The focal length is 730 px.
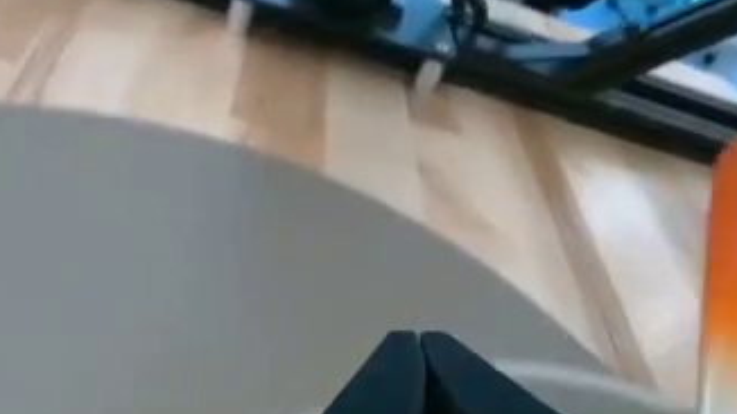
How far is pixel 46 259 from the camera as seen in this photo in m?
0.221

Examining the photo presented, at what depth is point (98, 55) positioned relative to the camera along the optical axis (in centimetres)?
32.5

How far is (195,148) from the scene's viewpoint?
0.958 feet

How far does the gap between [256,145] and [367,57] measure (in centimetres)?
12.7

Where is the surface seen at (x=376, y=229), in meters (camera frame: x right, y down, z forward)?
(0.003, 0.009, 0.291)

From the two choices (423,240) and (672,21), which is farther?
(672,21)

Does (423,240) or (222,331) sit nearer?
(222,331)

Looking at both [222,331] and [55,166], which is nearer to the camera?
[222,331]

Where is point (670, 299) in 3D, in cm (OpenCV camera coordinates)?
(13.6, 4.2, 33.1)

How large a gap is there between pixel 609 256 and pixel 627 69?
139mm

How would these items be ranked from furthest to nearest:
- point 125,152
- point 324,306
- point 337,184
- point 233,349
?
point 337,184 > point 125,152 > point 324,306 > point 233,349

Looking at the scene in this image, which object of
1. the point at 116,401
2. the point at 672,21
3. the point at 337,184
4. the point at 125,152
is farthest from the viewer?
the point at 672,21

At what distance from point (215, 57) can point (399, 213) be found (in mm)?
128

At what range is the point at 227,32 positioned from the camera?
1.265 feet

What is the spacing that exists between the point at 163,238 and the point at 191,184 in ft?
0.108

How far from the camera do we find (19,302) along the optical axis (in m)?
0.205

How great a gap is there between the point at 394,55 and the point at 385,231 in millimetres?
152

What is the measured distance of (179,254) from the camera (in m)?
0.243

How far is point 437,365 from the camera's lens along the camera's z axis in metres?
0.091

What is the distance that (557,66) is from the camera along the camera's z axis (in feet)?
1.426

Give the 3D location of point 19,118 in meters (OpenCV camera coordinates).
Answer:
(-0.129, -0.032, 0.269)

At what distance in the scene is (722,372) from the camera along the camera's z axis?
13.4 centimetres
